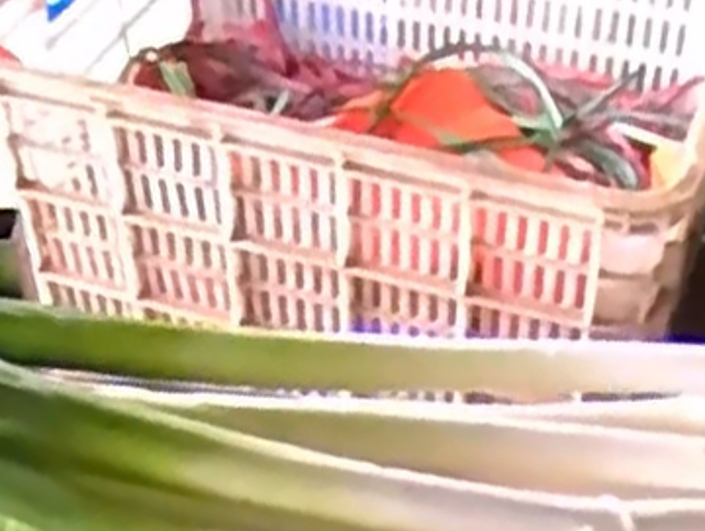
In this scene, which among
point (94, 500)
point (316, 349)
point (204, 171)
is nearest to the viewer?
point (94, 500)

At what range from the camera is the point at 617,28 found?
103.3cm

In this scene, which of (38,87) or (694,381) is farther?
(38,87)

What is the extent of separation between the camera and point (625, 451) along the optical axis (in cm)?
54.6

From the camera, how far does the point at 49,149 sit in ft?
3.219

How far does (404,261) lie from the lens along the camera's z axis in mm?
862

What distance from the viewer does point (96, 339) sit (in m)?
0.543

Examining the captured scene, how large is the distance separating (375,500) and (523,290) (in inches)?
15.09

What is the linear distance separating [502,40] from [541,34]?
34 millimetres

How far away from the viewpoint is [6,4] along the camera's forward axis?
0.944 m

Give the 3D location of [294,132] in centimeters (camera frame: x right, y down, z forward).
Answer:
(-3.5, -8.1, 81.7)

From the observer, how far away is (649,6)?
3.324 feet

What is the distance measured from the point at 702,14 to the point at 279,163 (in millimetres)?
355

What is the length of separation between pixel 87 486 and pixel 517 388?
22.3cm

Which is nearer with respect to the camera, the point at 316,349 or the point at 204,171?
the point at 316,349

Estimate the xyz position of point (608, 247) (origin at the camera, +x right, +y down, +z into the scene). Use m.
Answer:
(0.150, -0.010, 0.779)

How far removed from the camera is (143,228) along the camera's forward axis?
2.986 ft

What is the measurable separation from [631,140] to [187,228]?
1.155ft

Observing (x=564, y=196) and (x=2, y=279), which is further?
(x=564, y=196)

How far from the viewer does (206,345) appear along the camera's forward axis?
0.554 metres

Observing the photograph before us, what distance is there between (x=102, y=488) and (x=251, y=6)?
29.86 inches

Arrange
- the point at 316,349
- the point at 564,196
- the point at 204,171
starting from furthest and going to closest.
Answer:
the point at 204,171
the point at 564,196
the point at 316,349

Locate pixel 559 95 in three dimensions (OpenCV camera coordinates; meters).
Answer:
(0.165, -0.136, 1.067)
